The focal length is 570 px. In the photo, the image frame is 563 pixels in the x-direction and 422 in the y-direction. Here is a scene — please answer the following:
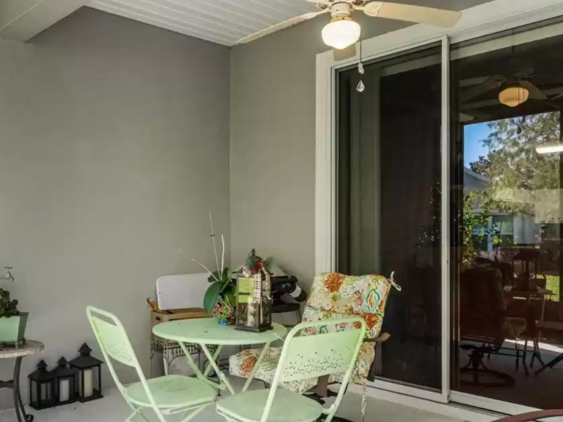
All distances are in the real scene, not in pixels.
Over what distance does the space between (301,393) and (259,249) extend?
2270 millimetres

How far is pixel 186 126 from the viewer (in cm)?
534

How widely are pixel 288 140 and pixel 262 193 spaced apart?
1.84ft

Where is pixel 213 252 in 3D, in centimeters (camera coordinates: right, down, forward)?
(-68, 41, 556)

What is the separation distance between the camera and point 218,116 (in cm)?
566

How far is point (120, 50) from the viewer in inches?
190

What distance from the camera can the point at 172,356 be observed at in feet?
15.9

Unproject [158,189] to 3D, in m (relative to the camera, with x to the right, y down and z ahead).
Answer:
(-1.12, -0.19, 5.08)

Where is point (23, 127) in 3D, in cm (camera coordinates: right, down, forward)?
(-195, -64, 412)

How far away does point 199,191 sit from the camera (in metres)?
5.44

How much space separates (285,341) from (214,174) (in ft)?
11.3

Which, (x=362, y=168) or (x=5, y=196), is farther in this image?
(x=362, y=168)

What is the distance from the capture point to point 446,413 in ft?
13.7

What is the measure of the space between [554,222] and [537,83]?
914mm

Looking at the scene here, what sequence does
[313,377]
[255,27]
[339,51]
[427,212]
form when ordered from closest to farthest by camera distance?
1. [313,377]
2. [339,51]
3. [427,212]
4. [255,27]

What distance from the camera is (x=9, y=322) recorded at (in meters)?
3.52

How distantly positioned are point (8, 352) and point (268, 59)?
3.50 meters

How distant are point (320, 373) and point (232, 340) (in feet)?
1.92

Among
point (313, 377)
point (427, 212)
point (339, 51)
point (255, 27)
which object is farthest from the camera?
point (255, 27)

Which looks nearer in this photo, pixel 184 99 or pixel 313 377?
pixel 313 377

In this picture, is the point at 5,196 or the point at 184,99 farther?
the point at 184,99

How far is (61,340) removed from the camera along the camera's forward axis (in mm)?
4251

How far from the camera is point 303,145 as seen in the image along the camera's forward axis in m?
5.15
